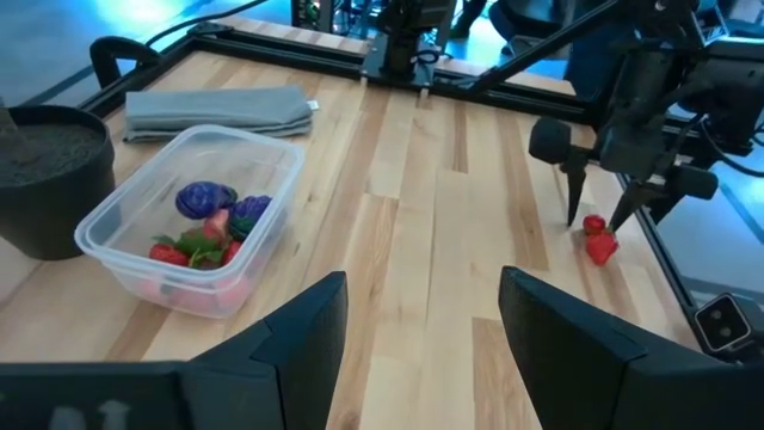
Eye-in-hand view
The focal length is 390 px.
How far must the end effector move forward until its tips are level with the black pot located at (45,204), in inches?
around 7.2 inches
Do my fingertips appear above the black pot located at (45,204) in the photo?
no
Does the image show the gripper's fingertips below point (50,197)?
yes
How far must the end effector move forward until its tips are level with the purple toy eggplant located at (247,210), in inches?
around 9.5 inches
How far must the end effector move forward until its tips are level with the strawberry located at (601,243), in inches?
around 12.0 inches
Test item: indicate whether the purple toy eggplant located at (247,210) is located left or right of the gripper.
left
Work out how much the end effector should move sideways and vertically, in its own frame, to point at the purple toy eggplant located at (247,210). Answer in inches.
left: 5.5 inches, down: 2.4 inches
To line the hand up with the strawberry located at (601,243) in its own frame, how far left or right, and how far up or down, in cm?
right: 23.3 centimetres, down: 11.9 centimetres
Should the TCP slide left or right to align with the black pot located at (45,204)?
left
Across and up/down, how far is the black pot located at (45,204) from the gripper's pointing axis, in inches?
left: 10.8 inches, down: 1.4 inches
